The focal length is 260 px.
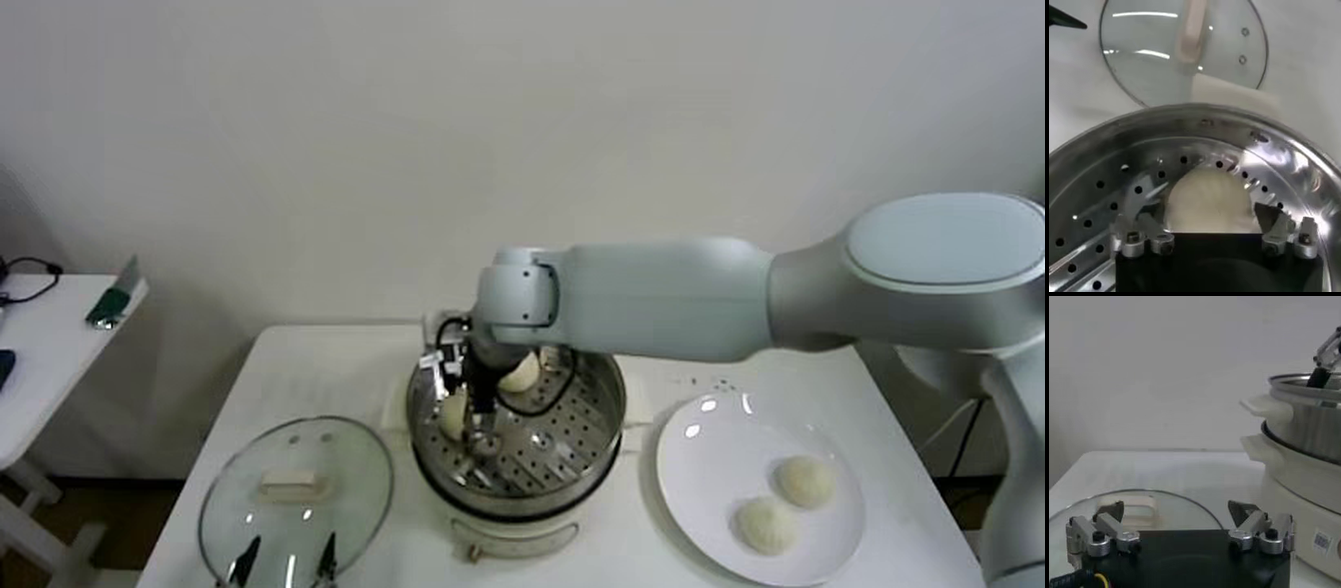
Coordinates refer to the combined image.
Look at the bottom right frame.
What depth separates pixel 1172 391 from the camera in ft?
2.179

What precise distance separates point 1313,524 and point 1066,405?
61.7 cm

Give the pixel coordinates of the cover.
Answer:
(1066, 525)

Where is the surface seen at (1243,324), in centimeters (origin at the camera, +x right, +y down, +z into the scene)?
(11.1, -27.2, 62.5)

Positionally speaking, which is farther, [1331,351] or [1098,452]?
[1098,452]

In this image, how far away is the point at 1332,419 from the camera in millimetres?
276

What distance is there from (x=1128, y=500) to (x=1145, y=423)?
370 mm

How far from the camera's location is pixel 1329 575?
0.319m

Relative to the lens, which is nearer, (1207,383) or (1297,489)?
(1297,489)

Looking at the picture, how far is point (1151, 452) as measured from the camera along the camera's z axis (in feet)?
2.275

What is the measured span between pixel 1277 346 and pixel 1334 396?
0.420 metres

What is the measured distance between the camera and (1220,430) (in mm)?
705

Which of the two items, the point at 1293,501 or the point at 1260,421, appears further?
the point at 1260,421

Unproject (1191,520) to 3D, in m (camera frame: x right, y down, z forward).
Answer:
(-0.007, 0.126, 0.419)

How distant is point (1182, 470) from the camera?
1.970ft

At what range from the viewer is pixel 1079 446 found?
0.694 metres

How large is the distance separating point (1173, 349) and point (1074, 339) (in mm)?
243

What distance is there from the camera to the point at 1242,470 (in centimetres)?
61.2
